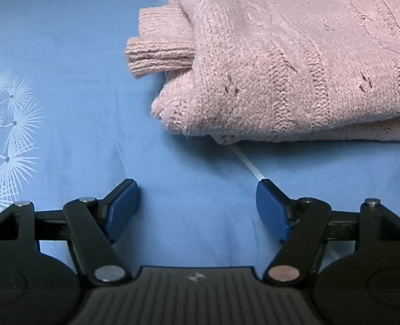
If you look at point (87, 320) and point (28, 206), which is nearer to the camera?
point (87, 320)

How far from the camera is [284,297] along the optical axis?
56 mm

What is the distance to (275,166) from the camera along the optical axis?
0.173 metres

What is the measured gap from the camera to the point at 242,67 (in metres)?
0.131

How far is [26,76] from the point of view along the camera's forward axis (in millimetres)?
231

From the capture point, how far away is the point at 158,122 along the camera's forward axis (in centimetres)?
19.4

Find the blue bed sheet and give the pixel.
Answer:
(40, 35)

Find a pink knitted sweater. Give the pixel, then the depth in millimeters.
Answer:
[309,66], 133 millimeters

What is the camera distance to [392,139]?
17.1 centimetres

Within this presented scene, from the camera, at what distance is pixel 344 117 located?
0.136 m

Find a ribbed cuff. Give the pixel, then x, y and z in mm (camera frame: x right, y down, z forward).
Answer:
[158,54], at (-23, -60, 157)

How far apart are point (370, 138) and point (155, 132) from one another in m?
0.142

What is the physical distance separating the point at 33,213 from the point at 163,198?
0.086 m

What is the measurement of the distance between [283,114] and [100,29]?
0.221m

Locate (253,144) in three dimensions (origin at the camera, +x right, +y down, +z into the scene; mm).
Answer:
(33, -11, 181)

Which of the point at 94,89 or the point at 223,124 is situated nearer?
the point at 223,124

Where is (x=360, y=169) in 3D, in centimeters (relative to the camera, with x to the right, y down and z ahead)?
(10.1, 0.7, 16.8)

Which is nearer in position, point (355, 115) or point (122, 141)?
point (355, 115)

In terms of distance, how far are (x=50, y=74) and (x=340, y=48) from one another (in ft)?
0.761

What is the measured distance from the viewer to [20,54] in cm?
25.3
